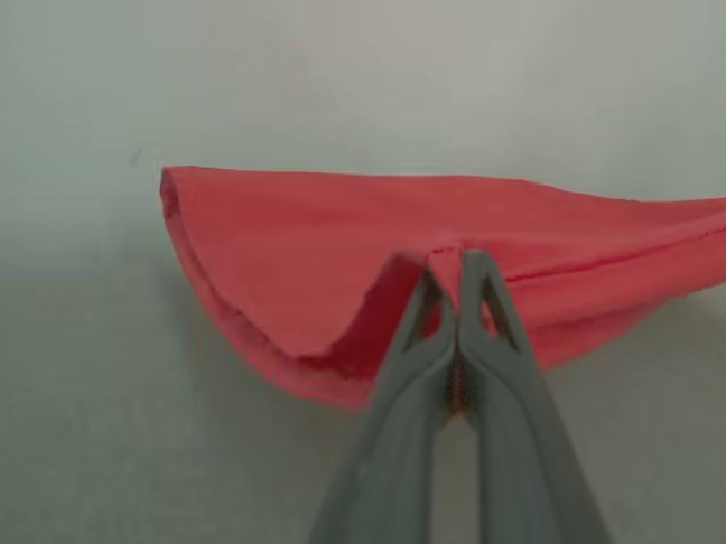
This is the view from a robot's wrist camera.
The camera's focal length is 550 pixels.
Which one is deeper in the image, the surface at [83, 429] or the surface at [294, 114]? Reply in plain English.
The surface at [294, 114] is the more distant one.

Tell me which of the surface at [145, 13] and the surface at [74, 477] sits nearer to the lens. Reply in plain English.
the surface at [74, 477]

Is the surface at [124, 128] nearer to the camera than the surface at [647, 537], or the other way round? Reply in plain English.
The surface at [647, 537], I think.

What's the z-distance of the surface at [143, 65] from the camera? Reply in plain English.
It's about 0.362 m away.

